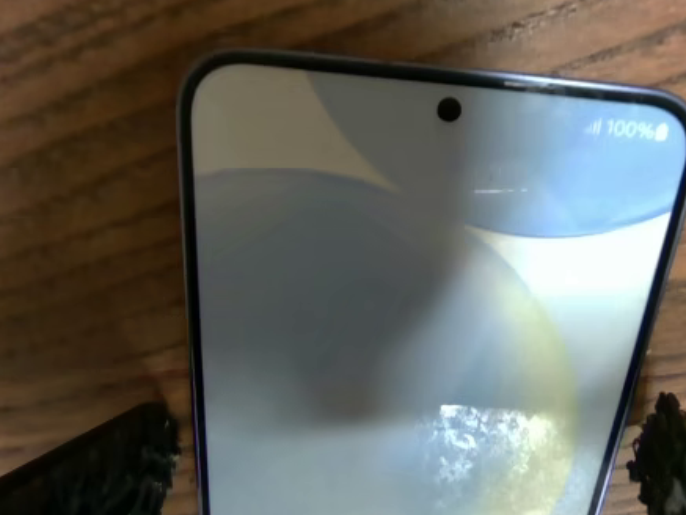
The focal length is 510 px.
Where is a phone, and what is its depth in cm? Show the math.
Pixel: (434, 209)
Edges: (187, 292), (661, 292)
Apparent size = 661 - 187 = 474 px
Real size: about 8.4 cm
Distance = focal length * real size / apparent size = 510 * 8.4 / 474 = 9.0 cm
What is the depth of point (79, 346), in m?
0.091
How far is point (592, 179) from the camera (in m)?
0.083
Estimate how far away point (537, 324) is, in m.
0.092
